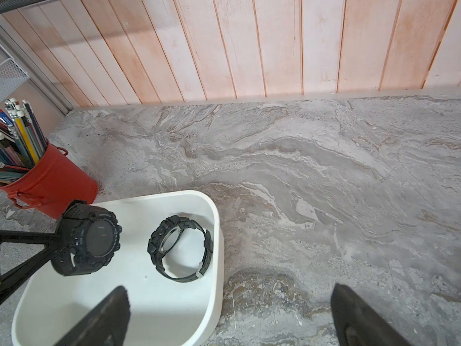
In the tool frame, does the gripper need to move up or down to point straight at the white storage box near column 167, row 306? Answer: down
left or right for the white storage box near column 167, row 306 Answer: left
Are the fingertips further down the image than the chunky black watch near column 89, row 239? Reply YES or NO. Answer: YES
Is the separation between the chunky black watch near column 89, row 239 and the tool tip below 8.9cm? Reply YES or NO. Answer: NO
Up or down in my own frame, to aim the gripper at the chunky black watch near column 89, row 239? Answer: down
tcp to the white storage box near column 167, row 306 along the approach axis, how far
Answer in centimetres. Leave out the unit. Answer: 12.2
